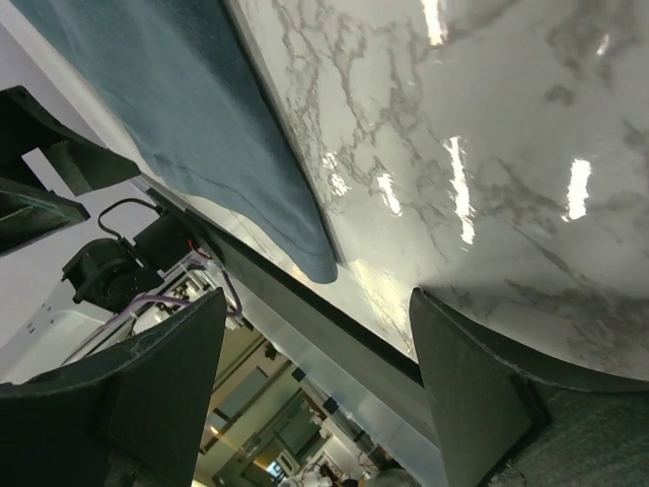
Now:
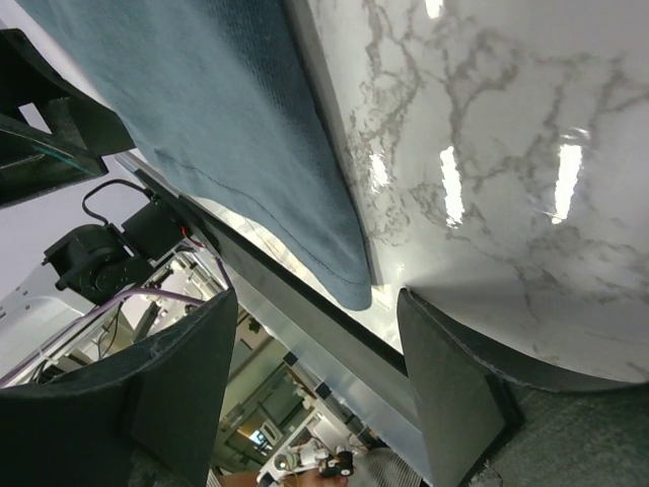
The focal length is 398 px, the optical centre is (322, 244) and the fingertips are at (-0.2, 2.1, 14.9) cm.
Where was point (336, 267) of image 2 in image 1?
[300, 241]
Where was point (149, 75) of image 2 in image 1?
[144, 85]
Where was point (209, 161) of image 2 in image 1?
[197, 160]
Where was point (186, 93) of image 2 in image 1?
[174, 99]
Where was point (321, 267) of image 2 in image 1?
[290, 243]
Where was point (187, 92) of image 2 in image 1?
[174, 98]
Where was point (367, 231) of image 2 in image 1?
[321, 204]
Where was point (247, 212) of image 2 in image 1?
[233, 205]
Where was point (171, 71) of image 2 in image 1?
[161, 79]
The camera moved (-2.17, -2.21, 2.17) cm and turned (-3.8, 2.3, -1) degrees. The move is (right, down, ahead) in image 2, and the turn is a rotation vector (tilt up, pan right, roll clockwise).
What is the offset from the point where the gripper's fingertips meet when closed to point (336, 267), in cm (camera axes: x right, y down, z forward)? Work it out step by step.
Same point in image 1: (300, 241)
Lens distortion: small
Without the rotation = (300, 241) rotated by (3.8, -2.3, 1) degrees = (284, 214)
Disparity in y = 214 - 267 = -53 px
Pixels from centre = 214 - 244 = -30 px
Depth = (focal length * move down - pixels from centre * move ahead) / disparity = (398 * (-2.21) - (-30) * 2.17) / (-53) = (-879.58 - (-65.1)) / (-53) = -814.48 / (-53) = 15.4 cm
Right of the camera = (x - centre x) * depth / focal length = (336 - 322) * 15.4 / 398 = 0.5 cm
Down from the camera = (y - centre y) * depth / focal length = (267 - 244) * 15.4 / 398 = 0.9 cm
Offset = (right, down, depth) - fingertips = (0.5, 0.9, 15.4) - (-0.2, 2.1, 14.9) = (0.7, -1.2, 0.5) cm
Is that point where the fingertips would close? maybe
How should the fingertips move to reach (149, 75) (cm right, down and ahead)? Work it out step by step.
Same point in image 1: (144, 85)
Lens distortion: small
Without the rotation = (144, 85) rotated by (3.8, -2.3, 1) degrees = (122, 47)
Disparity in y = 47 - 75 = -28 px
Pixels from centre = 47 - 244 = -197 px
Depth = (focal length * move down - pixels from centre * move ahead) / disparity = (398 * (-2.21) - (-197) * 2.17) / (-28) = (-879.58 - (-427.49)) / (-28) = -452.09 / (-28) = 16.1 cm
Right of the camera = (x - centre x) * depth / focal length = (149 - 322) * 16.1 / 398 = -7.0 cm
Down from the camera = (y - centre y) * depth / focal length = (75 - 244) * 16.1 / 398 = -6.8 cm
Offset = (right, down, depth) - fingertips = (-7.0, -6.8, 16.1) - (-0.2, 2.1, 14.9) = (-6.8, -8.9, 1.2) cm
Is that point where the fingertips would close? no
